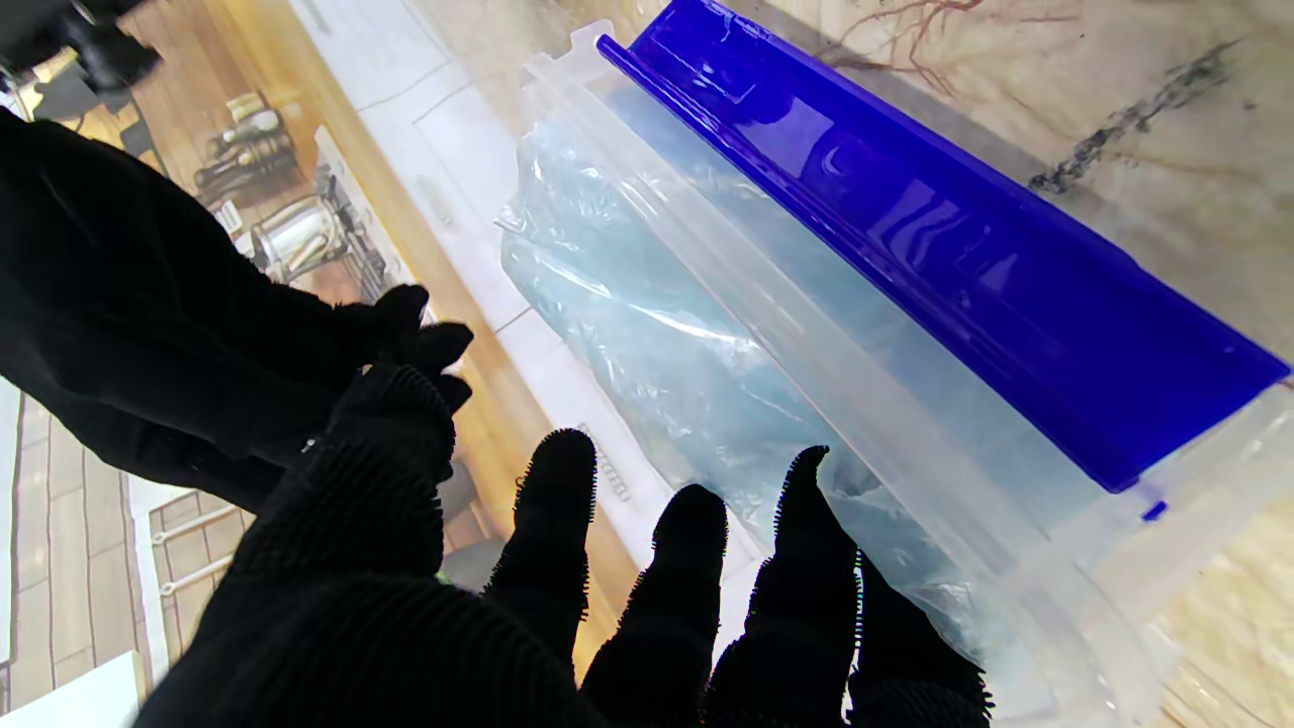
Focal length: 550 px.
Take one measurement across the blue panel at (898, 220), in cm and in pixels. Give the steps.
Real size ≈ 14.4 cm
Edges: (638, 39), (1203, 432)
Size in the image = √((1203 − 638)² + (432 − 39)²) = 688 px
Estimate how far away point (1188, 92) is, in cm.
8.4
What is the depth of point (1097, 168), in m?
0.10
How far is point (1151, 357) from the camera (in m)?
0.08
